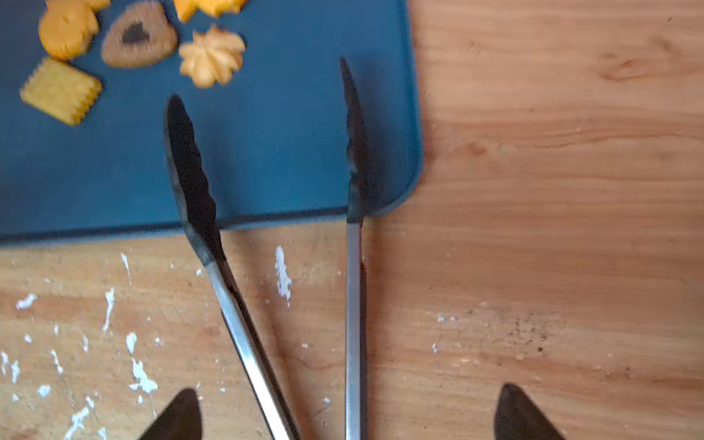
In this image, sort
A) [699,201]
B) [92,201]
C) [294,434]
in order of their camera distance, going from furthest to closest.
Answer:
[92,201] > [699,201] > [294,434]

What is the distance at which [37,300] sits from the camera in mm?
271

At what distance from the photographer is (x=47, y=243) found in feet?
0.898

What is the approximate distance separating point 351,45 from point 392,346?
0.180 m

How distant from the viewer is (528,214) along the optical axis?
0.259 metres

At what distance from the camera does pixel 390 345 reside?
0.249 metres

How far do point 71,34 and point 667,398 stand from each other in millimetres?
408

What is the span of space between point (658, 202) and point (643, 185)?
0.45 inches

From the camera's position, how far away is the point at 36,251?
279 millimetres

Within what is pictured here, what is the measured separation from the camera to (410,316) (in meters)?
0.251

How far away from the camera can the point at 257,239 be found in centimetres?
26.9

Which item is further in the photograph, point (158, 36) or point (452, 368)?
point (158, 36)

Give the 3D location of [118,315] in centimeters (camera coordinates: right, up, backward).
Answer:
(-13.4, -4.9, -26.5)

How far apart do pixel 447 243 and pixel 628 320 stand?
9.8cm

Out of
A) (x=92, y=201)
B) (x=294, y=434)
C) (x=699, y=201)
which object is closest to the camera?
(x=294, y=434)

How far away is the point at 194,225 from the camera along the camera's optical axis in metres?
0.233

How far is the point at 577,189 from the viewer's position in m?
0.260

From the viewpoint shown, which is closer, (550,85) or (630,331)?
(630,331)

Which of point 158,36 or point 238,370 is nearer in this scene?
point 238,370

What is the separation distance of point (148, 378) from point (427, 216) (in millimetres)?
175

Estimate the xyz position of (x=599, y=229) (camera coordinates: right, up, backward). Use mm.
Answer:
(139, -4, -253)

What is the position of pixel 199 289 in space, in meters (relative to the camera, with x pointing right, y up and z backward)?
(-0.089, -0.036, -0.265)

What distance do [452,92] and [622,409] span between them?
0.602 feet
